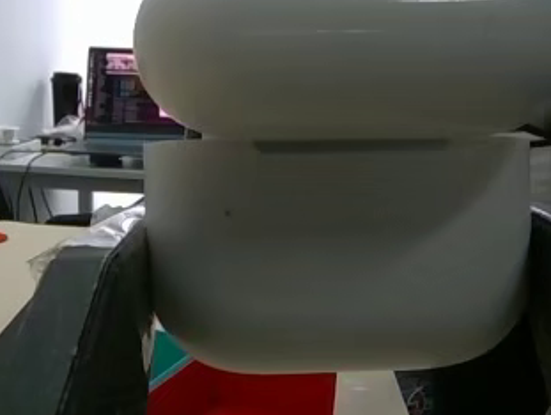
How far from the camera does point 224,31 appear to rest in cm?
7.7

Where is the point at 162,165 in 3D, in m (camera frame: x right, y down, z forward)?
(-0.015, -0.006, 0.093)

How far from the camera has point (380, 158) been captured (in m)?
0.09

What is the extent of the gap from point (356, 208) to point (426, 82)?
0.062ft

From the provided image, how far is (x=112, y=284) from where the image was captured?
0.08 m

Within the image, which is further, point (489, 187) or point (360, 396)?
point (360, 396)

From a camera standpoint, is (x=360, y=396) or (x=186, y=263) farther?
(x=360, y=396)

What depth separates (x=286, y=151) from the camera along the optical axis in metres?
0.09

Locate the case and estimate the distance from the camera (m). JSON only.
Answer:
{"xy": [353, 164], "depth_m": 0.088}

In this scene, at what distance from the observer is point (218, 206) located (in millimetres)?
90

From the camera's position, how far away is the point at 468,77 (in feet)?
0.26

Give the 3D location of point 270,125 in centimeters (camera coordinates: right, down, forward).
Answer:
(-0.1, -1.0, 8.3)

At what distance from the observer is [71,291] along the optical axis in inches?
2.98

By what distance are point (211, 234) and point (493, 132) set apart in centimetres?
3.7

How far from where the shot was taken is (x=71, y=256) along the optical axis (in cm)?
8.4
